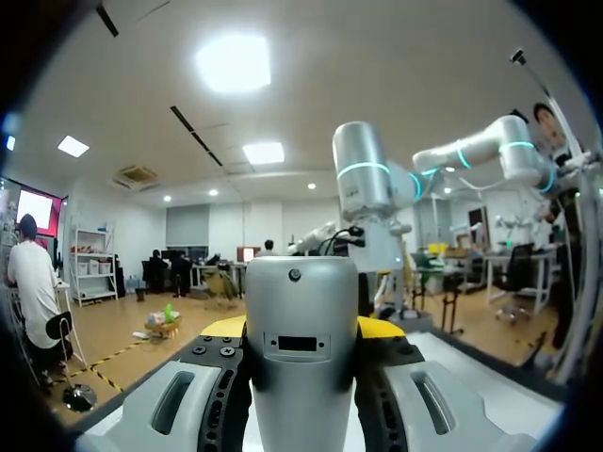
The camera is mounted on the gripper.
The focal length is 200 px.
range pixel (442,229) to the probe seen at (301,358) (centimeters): 513
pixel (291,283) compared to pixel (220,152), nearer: pixel (291,283)
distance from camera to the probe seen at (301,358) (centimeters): 7
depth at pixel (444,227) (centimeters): 403
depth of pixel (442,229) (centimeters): 401
